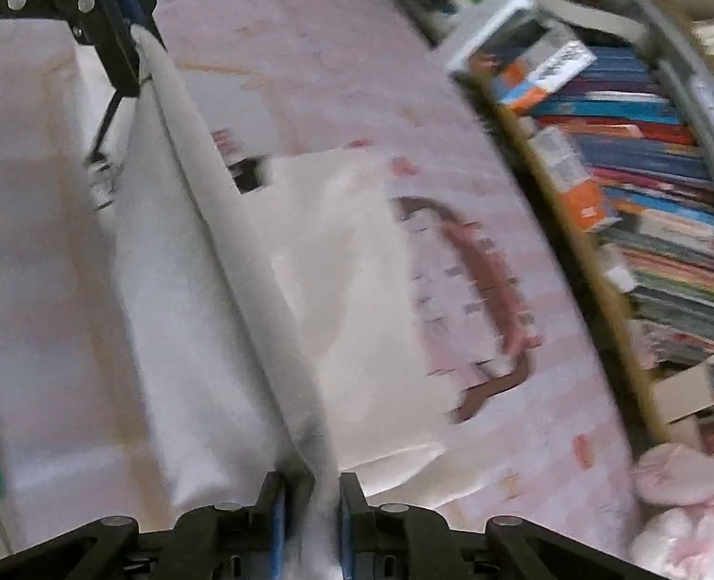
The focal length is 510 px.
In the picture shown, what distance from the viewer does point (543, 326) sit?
519 mm

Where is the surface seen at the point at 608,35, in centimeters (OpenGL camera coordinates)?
(35.3, 36.3, -59.6)

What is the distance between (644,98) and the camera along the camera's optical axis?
58.4 centimetres

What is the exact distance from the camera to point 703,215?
0.537m

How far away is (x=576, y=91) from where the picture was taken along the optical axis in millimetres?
656

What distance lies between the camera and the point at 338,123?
0.471m

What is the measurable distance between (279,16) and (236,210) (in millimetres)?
487

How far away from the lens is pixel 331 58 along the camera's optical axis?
53.5 cm

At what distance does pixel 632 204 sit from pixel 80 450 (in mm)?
672

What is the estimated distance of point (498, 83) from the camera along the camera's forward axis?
26.52 inches

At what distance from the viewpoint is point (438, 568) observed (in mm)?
68

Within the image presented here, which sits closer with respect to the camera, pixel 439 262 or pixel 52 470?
pixel 52 470

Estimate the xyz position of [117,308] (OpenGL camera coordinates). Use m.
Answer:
(-0.128, -0.008, -0.258)

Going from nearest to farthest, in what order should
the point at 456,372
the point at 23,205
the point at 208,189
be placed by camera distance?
the point at 208,189 → the point at 23,205 → the point at 456,372

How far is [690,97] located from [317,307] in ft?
1.787

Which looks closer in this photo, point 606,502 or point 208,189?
point 208,189

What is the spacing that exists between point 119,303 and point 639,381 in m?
0.567

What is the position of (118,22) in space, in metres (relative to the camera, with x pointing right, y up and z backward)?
(-0.080, 0.098, -0.151)

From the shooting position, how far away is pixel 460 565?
69 millimetres

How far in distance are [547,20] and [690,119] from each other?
272 millimetres

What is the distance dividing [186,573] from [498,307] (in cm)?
44.6

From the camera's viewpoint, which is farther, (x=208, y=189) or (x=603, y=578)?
(x=208, y=189)

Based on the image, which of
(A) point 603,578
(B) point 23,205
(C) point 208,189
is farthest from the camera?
(B) point 23,205
